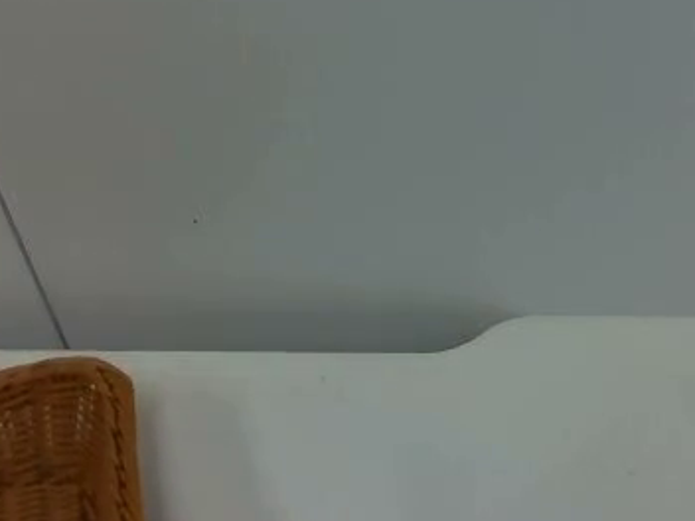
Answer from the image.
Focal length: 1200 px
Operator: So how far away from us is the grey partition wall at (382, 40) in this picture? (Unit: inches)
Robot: 23.1in.
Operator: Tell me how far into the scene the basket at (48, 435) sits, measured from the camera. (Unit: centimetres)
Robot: 65.8cm.
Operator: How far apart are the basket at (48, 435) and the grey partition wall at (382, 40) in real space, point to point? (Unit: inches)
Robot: 11.0in.
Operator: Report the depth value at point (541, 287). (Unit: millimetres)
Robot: 704mm.
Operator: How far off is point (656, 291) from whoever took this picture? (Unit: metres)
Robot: 0.693m.
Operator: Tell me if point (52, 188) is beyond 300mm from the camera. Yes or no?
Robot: Yes.
